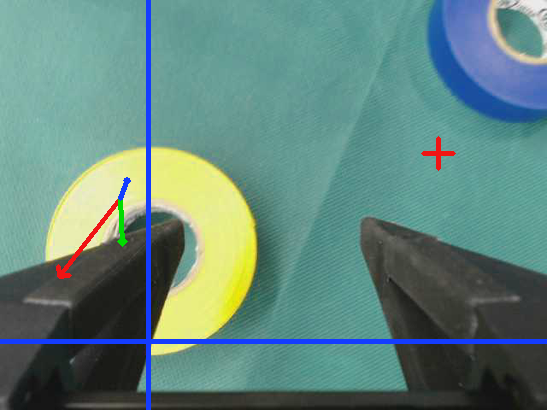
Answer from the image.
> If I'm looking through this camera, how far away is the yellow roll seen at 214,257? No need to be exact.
19 cm
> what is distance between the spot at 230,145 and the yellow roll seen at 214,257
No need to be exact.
5 cm
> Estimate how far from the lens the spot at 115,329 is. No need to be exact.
13 cm
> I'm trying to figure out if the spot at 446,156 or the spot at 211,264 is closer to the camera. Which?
the spot at 211,264
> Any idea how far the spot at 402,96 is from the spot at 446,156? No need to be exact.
3 cm
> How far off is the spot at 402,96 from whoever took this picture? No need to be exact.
23 cm
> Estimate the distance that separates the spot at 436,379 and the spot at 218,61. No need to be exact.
16 cm
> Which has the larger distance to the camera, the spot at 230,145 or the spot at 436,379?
the spot at 230,145
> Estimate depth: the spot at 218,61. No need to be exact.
23 cm
